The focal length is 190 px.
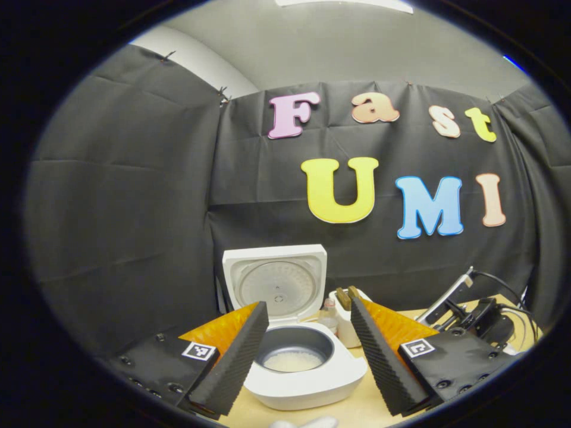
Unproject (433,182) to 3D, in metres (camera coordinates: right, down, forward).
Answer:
(0.685, -0.175, 0.682)

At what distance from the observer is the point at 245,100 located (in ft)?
3.40

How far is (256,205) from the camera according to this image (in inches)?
36.88

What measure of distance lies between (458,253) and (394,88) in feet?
3.64

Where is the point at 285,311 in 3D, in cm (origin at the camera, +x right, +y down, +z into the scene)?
(-0.7, 32.4, 49.3)

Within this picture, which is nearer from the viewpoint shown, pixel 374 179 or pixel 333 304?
pixel 333 304

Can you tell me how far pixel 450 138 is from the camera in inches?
24.84

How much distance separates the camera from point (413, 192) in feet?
2.34

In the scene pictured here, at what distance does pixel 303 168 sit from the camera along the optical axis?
34.68 inches

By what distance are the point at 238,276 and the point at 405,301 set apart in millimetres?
834

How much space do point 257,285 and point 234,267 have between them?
0.09 m

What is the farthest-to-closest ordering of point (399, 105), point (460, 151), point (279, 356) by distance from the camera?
point (399, 105) > point (460, 151) > point (279, 356)

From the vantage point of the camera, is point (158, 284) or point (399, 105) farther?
point (399, 105)

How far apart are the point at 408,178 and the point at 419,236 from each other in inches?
12.29

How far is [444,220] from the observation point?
2.166ft

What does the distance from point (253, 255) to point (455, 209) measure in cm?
91.5

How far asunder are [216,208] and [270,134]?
0.55 meters

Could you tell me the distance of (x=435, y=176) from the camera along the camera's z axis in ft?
2.22

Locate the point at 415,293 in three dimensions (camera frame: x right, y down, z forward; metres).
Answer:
(0.631, 0.457, 0.702)

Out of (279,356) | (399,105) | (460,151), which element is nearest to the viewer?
(279,356)

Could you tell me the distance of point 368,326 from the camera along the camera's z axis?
9.0cm

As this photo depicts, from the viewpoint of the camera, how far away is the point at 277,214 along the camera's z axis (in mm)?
907
